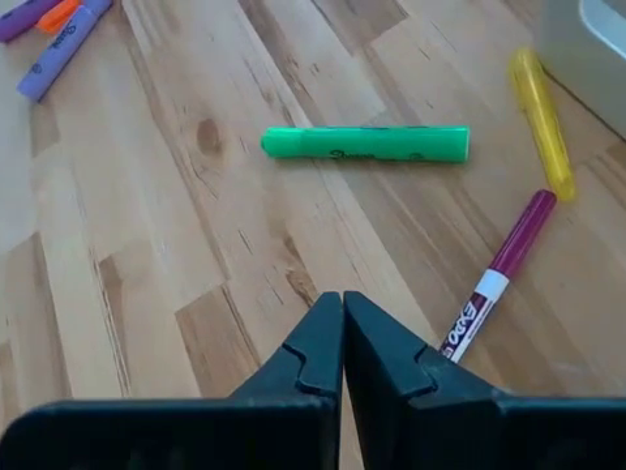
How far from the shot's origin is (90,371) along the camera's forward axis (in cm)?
27.1

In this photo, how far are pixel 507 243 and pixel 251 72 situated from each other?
0.671 feet

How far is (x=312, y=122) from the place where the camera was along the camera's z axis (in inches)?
10.62

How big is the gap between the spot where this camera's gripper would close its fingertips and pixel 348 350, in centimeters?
2.2

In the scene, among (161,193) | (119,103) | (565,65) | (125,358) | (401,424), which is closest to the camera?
(401,424)

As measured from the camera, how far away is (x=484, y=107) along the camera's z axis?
0.774 ft

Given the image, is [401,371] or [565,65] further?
[565,65]

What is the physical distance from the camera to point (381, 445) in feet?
0.23

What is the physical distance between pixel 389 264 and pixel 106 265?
0.20 m

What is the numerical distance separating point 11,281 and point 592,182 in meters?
0.39

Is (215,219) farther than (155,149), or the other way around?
(155,149)

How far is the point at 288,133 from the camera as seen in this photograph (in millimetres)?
255

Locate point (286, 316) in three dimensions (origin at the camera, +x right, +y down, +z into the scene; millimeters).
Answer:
(-15, 46, 239)

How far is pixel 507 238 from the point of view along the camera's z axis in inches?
8.19

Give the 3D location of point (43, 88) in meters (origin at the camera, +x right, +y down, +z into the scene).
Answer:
(-0.235, -0.128, 0.362)

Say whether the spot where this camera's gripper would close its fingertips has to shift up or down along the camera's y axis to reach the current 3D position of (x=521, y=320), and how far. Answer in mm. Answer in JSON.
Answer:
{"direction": "down", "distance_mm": 22}

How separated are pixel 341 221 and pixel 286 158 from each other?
57 millimetres

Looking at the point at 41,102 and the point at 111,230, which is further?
the point at 41,102

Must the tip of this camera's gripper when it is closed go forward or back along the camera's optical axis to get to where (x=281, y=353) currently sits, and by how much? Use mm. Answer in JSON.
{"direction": "back", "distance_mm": 38}

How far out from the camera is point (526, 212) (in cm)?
20.8

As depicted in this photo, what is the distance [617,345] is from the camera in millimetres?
186

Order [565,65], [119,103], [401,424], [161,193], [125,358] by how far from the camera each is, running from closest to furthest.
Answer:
[401,424]
[565,65]
[125,358]
[161,193]
[119,103]

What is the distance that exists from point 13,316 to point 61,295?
4.7 cm

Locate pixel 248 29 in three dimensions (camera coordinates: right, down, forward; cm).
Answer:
(-4.8, -15.2, 31.1)

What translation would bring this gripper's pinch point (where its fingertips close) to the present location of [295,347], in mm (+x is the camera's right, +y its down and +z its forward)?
(-12, 1, -36)

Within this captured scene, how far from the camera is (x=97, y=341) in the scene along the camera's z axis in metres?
0.28

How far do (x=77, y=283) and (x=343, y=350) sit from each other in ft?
0.90
